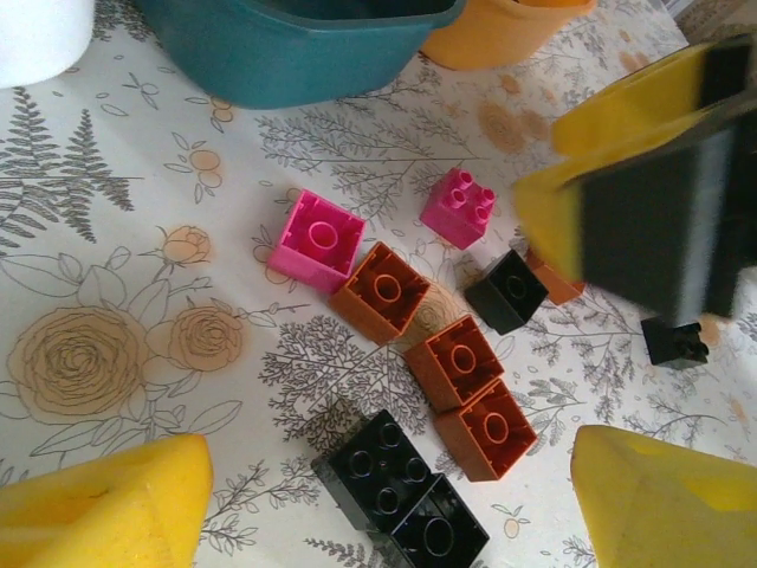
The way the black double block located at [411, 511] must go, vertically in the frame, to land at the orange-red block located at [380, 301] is up.
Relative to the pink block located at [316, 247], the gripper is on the right.
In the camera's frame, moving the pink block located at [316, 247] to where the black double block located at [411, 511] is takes 3.8 cm right, 9.6 cm down and 2.9 cm back.
